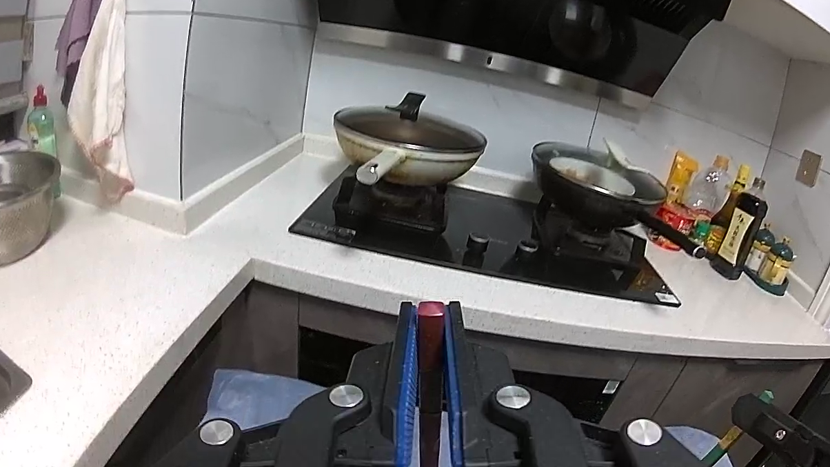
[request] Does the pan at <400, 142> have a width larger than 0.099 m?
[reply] Yep
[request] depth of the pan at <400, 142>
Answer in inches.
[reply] 30.0 in
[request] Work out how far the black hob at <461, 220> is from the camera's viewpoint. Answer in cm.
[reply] 91.8 cm
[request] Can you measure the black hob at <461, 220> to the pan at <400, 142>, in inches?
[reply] 9.7 in
